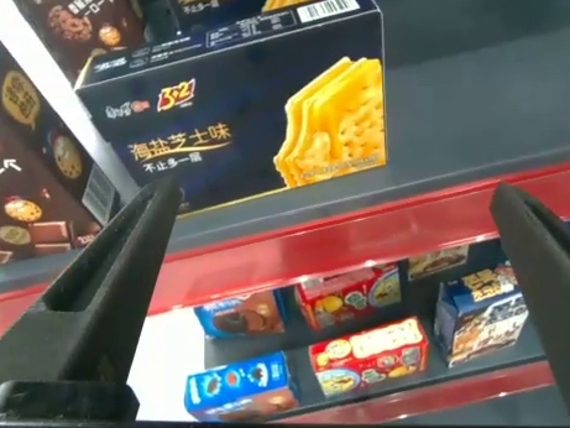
Input: Find the distance between the cracker box at [242, 105] and the camera. Reply in plain English.
Output: 21.2 centimetres.
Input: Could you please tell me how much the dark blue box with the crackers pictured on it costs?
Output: Sorry, the photo doesn't show its price.
Input: Estimate how far from the lens the spot at pixel [522, 170] is. Reply in plain English.
Output: Roughly 24.0 centimetres.
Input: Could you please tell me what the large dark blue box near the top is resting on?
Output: It is resting on a dark grey shelf with a red front edge.
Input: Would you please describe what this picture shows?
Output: It shows a tilted view, framed by dark gripper fingers, of store-style shelves with red edges holding colourful boxes of packaged snacks, including a large dark blue one with crackers pictured on it.
